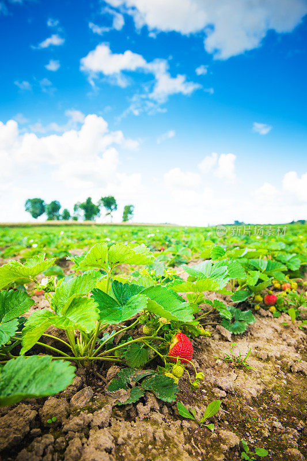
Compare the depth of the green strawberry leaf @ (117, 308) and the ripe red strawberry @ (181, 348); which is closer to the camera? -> The green strawberry leaf.
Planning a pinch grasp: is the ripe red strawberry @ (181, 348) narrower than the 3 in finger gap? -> Yes.
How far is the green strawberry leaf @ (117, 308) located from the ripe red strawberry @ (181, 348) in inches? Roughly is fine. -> 5 in.
